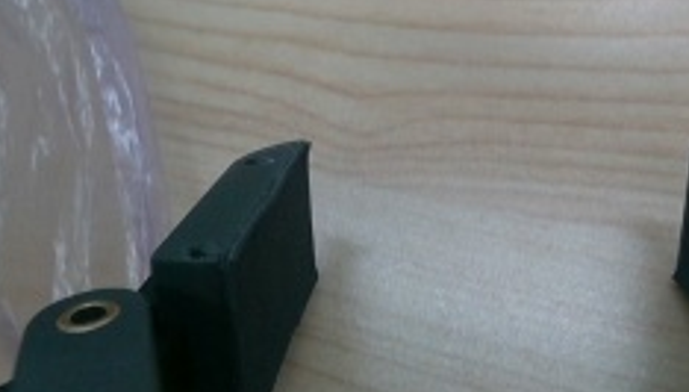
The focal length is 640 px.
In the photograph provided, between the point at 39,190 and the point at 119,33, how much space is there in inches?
1.52

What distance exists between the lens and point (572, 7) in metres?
0.130

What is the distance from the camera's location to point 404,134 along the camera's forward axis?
12.3cm

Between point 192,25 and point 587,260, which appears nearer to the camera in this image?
point 587,260

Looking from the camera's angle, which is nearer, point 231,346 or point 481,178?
point 231,346

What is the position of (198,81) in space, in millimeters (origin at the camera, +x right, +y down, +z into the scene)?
(-30, -24, 138)

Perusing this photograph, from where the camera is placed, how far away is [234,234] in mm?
71

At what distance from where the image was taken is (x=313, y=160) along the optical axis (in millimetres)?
124

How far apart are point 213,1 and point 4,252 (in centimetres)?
6.5

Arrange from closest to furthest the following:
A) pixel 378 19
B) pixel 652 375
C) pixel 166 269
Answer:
pixel 166 269 → pixel 652 375 → pixel 378 19

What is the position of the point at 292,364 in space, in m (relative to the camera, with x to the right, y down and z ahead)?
(-0.008, 0.027, 0.107)

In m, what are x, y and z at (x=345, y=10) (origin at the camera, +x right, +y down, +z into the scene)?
(0.001, -0.041, 0.140)

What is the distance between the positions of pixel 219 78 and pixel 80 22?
38 mm

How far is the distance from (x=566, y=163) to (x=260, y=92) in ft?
0.206

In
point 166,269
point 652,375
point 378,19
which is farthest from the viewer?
point 378,19

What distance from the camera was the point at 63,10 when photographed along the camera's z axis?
0.504ft

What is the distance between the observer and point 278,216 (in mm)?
82

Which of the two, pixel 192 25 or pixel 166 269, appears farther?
pixel 192 25

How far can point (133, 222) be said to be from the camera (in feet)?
0.410

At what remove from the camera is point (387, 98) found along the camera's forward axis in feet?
0.418

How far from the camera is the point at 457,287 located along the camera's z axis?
10.8cm

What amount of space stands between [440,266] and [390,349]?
1.6 centimetres

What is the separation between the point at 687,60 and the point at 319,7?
3.12 inches
